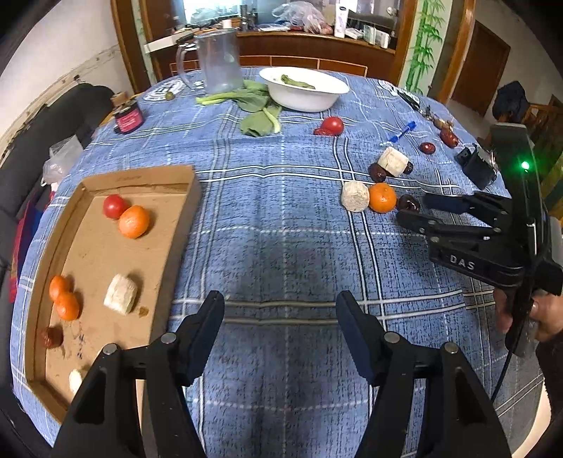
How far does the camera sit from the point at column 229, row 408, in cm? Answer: 12.4cm from the camera.
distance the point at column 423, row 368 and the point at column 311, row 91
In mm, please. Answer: Around 335mm.
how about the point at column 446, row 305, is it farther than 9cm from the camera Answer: Yes.
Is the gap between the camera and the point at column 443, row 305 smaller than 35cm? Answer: Yes.
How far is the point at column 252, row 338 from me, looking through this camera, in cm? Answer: About 15.5cm.
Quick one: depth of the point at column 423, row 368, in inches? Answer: I'd say 2.2in.
